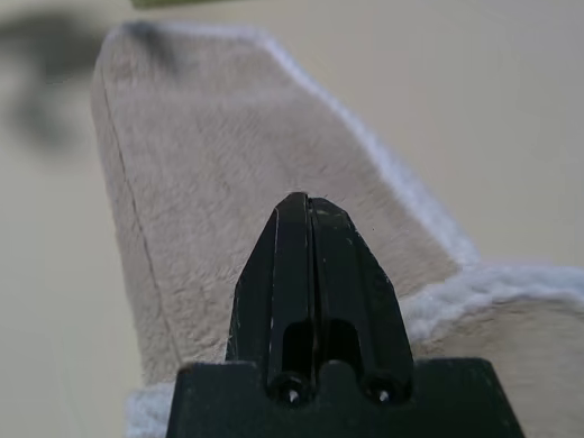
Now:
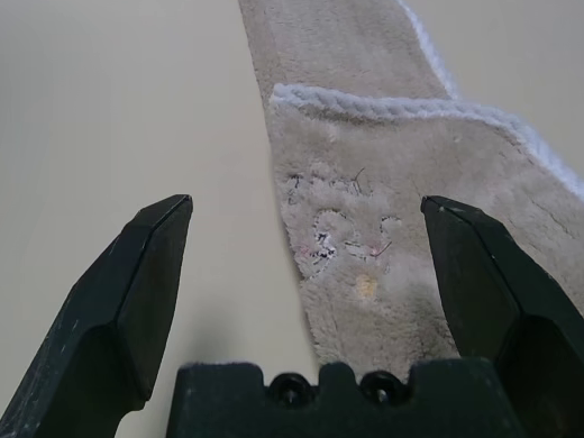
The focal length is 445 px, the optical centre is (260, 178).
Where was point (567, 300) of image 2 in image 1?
on the gripper
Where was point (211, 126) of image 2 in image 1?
out of view
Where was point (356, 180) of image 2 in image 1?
out of view
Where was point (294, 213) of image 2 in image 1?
out of view
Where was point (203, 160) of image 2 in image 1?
out of view
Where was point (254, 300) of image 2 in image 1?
out of view
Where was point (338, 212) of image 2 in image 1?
out of view
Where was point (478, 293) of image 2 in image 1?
on the gripper
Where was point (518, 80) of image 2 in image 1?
[530, 155]
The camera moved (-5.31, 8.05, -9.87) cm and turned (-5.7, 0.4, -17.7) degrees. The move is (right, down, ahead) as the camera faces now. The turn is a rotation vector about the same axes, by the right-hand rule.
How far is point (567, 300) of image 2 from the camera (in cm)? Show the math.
Match in image 1: it moves with the camera, so can't triangulate
Estimated depth ≈ 7.9 cm
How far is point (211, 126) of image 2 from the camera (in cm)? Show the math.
Match in image 1: out of view, so can't triangulate
Estimated depth ≈ 22.2 cm
